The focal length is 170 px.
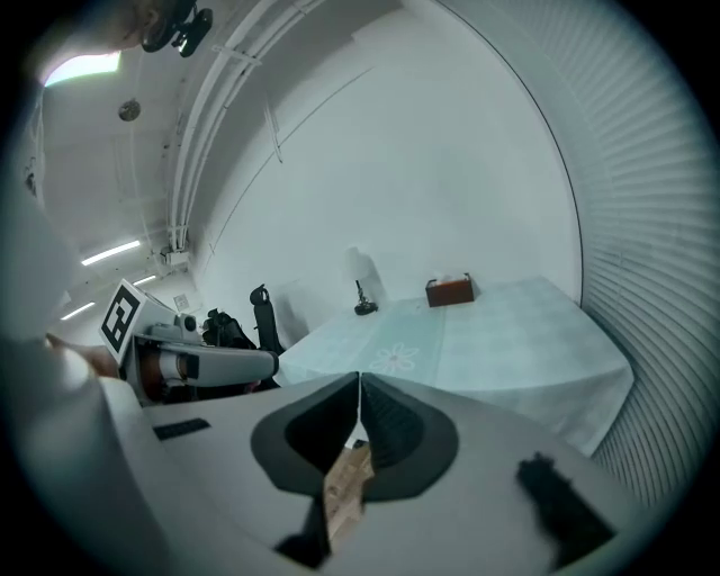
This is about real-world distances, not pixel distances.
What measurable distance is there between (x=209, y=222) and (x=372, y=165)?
2896 millimetres

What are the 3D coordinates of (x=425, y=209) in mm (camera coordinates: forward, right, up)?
(759, 321, 378)

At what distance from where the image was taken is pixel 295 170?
104.8 centimetres

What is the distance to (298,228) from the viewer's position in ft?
3.925

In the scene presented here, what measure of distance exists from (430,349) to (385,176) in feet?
2.751

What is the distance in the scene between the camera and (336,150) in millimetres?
861

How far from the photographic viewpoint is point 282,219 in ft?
4.117

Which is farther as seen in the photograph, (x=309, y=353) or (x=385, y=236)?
(x=385, y=236)

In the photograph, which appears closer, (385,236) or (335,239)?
(385,236)

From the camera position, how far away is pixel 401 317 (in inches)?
29.81

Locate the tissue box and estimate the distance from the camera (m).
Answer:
[450, 291], 0.681 m

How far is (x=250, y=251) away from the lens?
165.3cm

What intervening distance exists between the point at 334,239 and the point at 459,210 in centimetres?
73.6

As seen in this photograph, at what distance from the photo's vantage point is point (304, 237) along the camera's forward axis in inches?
47.09

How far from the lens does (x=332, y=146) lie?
0.866 metres

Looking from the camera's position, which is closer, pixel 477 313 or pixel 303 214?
pixel 477 313

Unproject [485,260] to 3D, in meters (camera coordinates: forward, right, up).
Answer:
(0.693, 0.592, 0.125)

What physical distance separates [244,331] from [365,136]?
10.201ft
